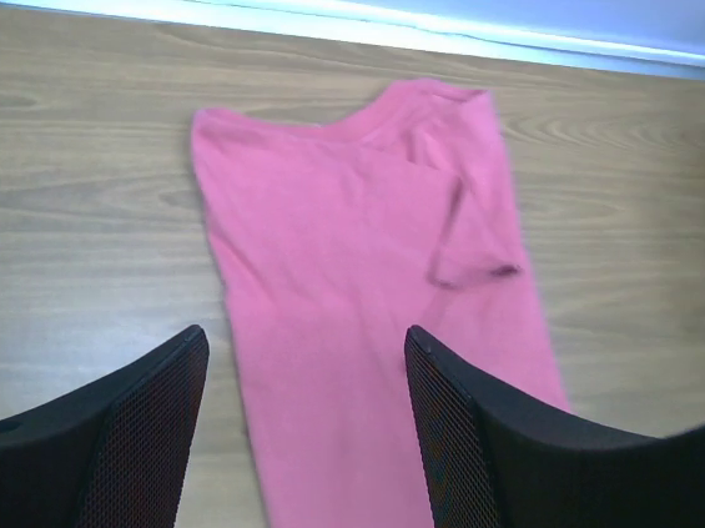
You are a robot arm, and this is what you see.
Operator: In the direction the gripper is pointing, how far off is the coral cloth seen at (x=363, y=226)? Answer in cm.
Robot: Something like 19.2 cm.
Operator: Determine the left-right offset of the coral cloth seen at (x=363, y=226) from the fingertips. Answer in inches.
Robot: My estimate is 1.5 in to the right.
